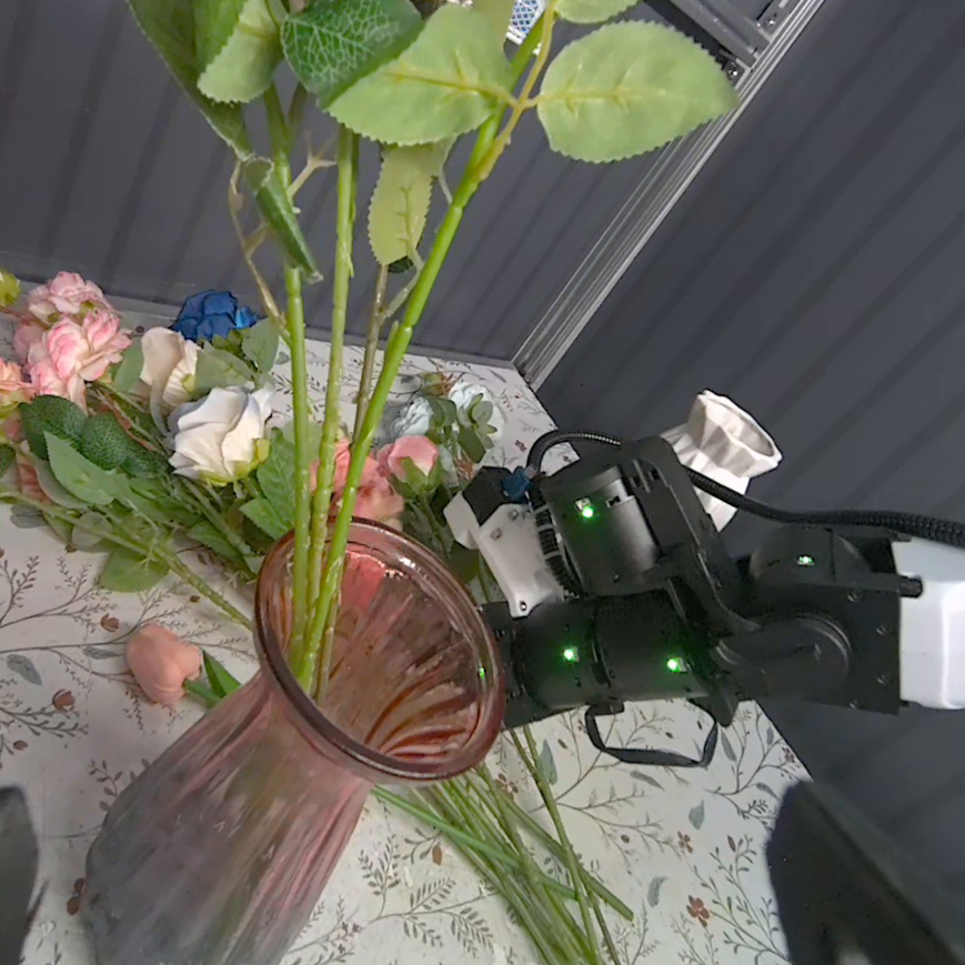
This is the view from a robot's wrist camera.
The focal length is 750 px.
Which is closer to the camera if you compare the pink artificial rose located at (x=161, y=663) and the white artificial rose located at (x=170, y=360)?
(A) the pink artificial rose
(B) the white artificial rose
A
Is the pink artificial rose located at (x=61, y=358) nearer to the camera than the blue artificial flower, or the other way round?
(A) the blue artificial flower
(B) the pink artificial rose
B
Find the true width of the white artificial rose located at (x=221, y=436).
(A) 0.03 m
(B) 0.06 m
B
